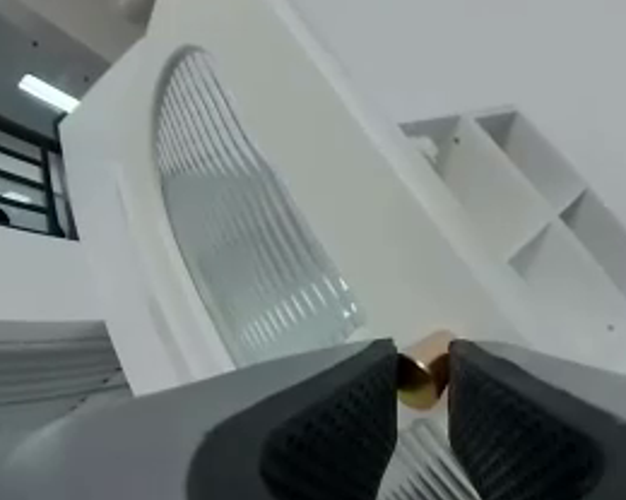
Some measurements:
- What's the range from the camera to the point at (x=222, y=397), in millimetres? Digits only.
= 83
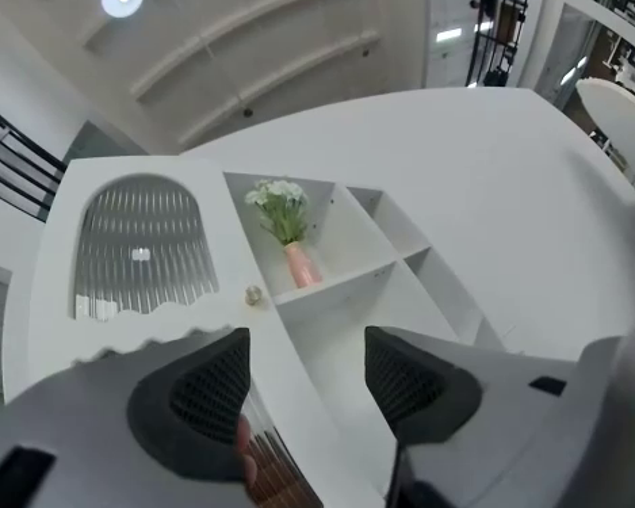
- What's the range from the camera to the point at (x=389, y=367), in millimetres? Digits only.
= 77
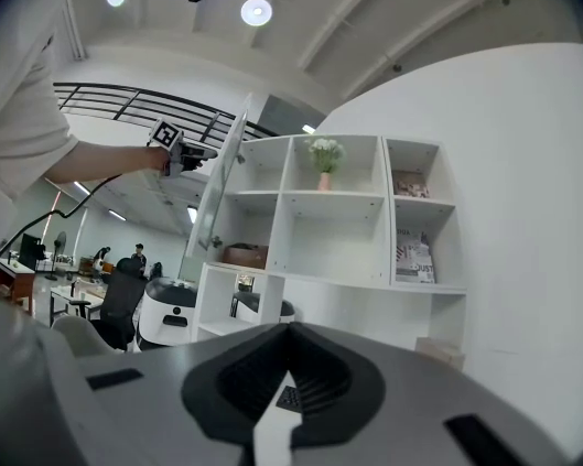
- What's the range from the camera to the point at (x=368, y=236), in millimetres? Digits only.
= 729
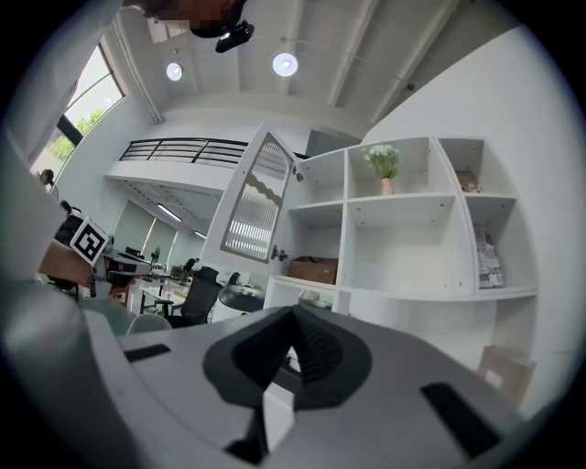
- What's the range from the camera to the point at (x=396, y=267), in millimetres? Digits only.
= 505
